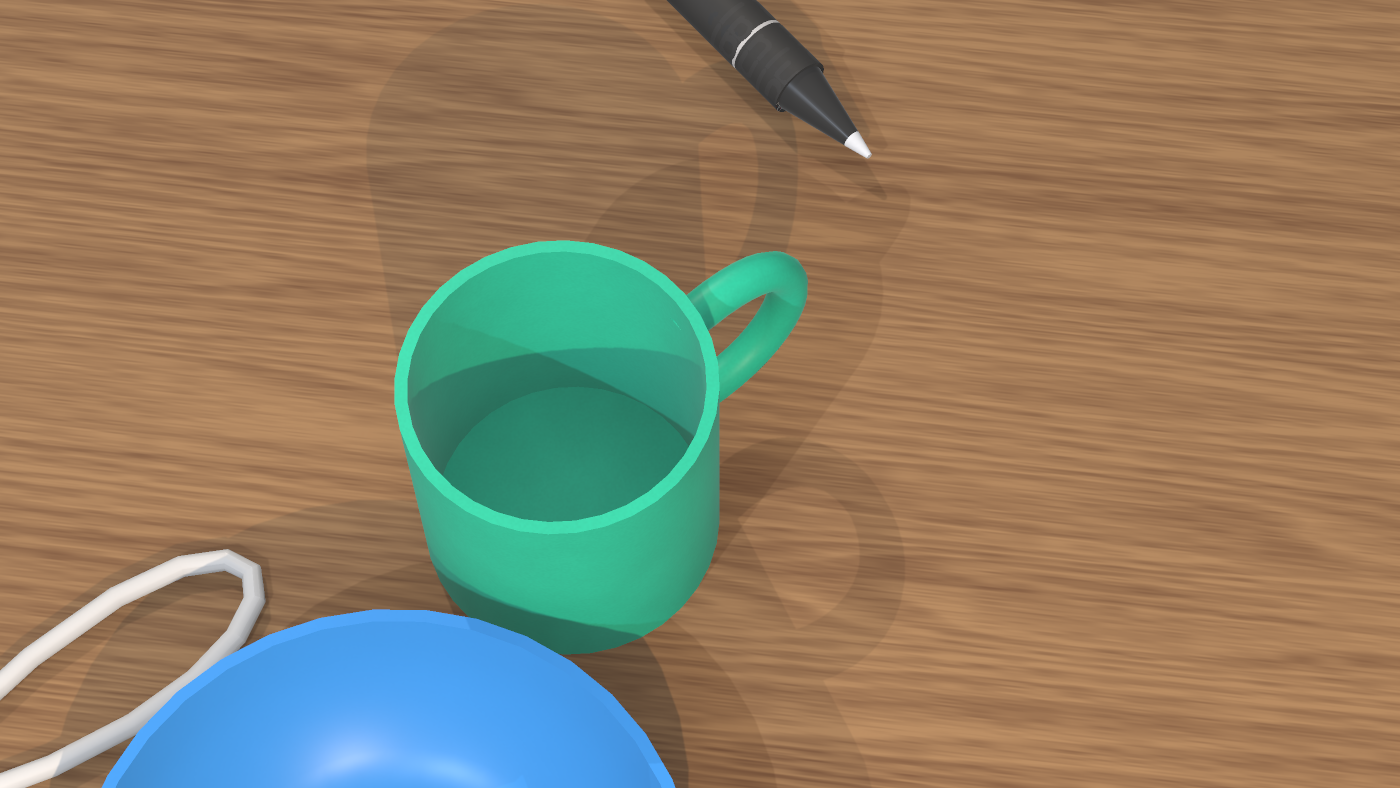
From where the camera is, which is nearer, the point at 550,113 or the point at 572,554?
the point at 572,554

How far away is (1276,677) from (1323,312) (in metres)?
0.103

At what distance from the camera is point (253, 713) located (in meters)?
0.693

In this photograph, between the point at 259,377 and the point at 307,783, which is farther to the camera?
the point at 259,377

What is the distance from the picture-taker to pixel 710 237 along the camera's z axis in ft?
2.540

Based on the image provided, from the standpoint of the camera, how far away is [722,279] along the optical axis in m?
0.691

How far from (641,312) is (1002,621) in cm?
12.1

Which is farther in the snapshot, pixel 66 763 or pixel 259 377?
pixel 259 377

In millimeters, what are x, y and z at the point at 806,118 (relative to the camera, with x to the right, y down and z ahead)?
(28, -74, 779)

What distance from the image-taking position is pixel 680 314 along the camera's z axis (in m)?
0.681

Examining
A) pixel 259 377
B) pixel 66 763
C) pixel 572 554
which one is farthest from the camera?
pixel 259 377

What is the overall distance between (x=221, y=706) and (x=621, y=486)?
0.118 meters

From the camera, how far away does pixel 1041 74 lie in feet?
2.609

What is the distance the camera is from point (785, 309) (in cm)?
71.9

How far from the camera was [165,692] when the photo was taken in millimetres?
715

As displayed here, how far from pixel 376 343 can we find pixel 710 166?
0.102 meters

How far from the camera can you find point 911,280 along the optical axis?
0.768 metres

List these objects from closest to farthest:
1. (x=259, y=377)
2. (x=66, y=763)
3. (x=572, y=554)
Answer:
(x=572, y=554) < (x=66, y=763) < (x=259, y=377)

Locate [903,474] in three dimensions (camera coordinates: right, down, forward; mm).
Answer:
(52, 21, 744)

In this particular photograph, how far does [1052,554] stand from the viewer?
0.735 metres

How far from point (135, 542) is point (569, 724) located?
129 millimetres

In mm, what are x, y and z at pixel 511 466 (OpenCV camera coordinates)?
(-48, 18, 742)

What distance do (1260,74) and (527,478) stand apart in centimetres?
23.1
